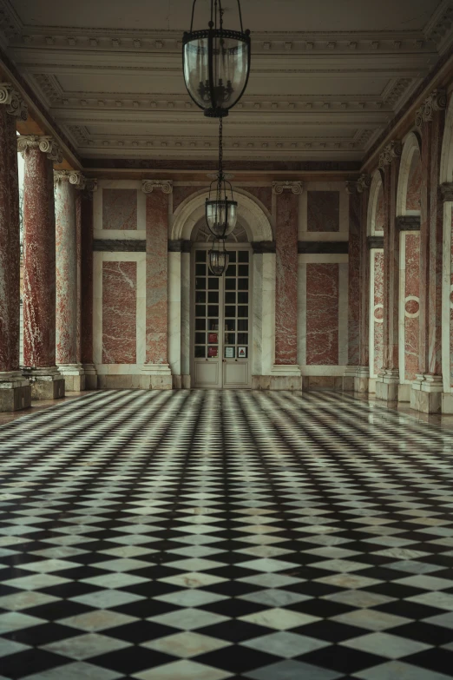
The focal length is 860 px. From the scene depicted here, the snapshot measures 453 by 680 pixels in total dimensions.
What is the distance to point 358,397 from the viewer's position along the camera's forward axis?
66.2ft

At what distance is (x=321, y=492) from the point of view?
714 cm

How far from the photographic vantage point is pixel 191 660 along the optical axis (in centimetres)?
321

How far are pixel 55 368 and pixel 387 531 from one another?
13.6m

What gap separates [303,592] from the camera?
4.18 metres

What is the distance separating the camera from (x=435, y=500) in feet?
22.5

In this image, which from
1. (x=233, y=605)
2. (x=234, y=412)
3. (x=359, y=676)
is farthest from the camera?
(x=234, y=412)

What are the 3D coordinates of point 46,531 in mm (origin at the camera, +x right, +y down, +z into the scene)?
(-1162, 1232, 5574)

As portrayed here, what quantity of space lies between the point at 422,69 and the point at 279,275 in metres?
8.61

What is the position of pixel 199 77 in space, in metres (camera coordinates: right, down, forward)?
(-0.23, -2.20, 7.25)

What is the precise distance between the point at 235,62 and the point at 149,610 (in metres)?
4.89

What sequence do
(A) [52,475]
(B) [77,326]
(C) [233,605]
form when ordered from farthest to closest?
1. (B) [77,326]
2. (A) [52,475]
3. (C) [233,605]

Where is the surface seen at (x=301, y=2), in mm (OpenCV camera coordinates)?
(1117, -5024, 12859)

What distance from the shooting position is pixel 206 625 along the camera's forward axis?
11.9 ft

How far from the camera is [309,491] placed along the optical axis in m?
7.18

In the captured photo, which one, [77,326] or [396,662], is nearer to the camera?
[396,662]

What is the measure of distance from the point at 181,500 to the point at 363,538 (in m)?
1.76

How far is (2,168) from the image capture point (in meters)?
13.8

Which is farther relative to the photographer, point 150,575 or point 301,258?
point 301,258

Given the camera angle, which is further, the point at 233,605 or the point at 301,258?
the point at 301,258

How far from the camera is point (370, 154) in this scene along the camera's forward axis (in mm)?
21500

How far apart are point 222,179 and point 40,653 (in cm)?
1415

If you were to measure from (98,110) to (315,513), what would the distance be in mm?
14020
